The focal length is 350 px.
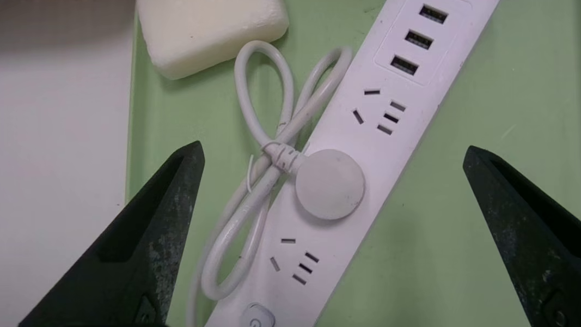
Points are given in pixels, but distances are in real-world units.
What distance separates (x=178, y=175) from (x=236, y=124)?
124 mm

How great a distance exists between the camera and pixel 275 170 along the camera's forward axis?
0.564ft

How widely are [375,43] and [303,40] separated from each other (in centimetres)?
5.8

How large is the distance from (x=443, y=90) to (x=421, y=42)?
27mm

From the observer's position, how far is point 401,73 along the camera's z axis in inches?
6.56

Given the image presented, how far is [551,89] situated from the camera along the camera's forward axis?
0.568 feet

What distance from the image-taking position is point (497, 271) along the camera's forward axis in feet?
0.568

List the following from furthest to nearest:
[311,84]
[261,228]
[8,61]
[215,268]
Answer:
[8,61]
[311,84]
[261,228]
[215,268]

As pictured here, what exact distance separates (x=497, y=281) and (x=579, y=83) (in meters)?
0.110

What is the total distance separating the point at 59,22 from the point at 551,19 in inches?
13.12

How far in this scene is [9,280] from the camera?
0.272 meters

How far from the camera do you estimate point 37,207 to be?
270 mm

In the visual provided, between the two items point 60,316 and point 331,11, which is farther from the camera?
point 331,11

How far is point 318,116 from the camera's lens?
0.207m

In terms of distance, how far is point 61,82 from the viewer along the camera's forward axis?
274mm

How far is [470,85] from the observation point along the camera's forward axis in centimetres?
18.5

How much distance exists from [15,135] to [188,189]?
0.828ft

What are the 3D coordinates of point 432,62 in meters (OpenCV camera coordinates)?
(0.068, -0.048, 0.163)

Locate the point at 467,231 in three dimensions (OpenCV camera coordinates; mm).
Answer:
(93, 36, 179)

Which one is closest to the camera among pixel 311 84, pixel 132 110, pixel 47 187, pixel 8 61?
pixel 311 84

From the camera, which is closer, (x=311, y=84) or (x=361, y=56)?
(x=361, y=56)

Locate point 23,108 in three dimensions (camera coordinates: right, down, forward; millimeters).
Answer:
(-207, -43, 282)

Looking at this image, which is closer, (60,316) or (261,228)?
(60,316)
